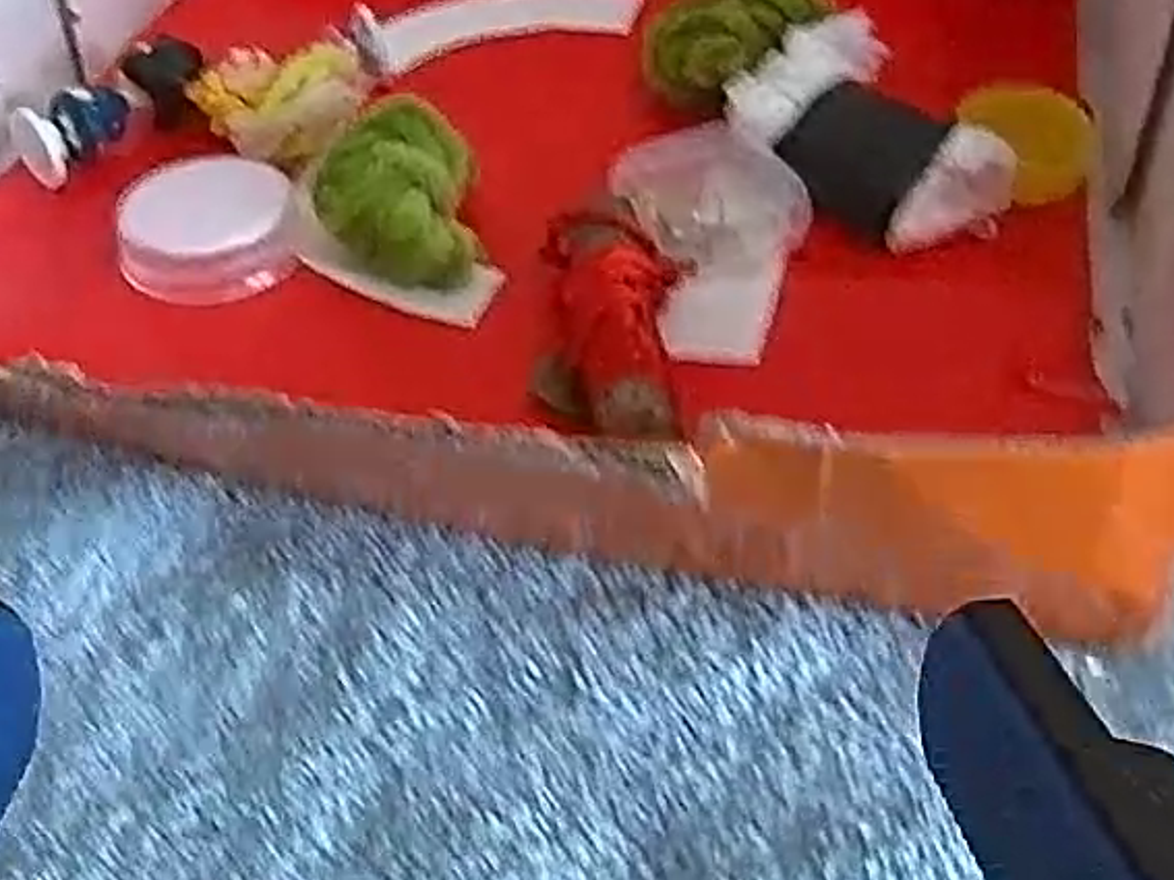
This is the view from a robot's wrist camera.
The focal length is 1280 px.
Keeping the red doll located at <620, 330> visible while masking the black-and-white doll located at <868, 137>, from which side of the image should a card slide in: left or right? right
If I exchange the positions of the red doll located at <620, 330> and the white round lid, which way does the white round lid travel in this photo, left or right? right
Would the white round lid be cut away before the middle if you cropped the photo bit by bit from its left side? yes
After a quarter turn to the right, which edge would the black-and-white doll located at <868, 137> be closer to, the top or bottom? bottom
